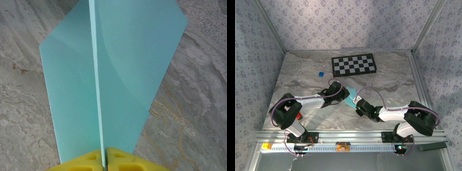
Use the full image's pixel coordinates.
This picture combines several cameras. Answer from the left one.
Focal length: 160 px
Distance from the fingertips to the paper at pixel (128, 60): 6.9 centimeters.
